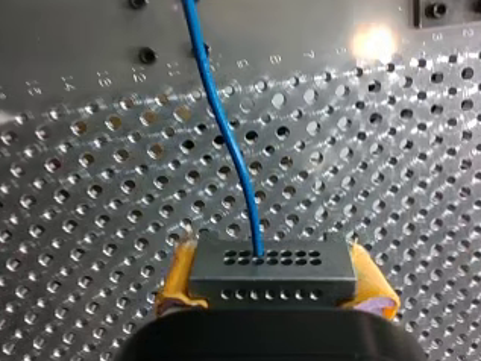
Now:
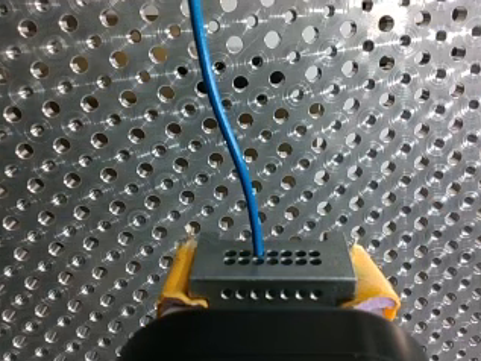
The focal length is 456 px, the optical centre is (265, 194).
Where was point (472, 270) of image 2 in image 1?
[456, 272]
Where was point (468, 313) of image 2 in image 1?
[454, 312]
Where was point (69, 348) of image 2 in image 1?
out of view
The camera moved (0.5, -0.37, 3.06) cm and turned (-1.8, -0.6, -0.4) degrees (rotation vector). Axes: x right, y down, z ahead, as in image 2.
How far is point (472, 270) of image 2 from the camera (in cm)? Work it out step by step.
Match in image 1: (456, 272)
Lens distortion: small
Without the rotation = (456, 272) rotated by (1.8, 0.6, 0.4) degrees = (460, 259)
Shift in x = 460 - 472 = -12 px
Pixels from centre = 460 - 265 = 195 px
Depth = (focal length * move right - pixels from centre * move ahead) / shift = (456 * 0.5 - 195 * 3.06) / (-12) = (228 - 596.7) / (-12) = -368.7 / (-12) = 30.7 cm
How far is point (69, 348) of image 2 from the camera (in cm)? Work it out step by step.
Match in image 1: out of view, so can't triangulate
Estimated depth: about 29.6 cm
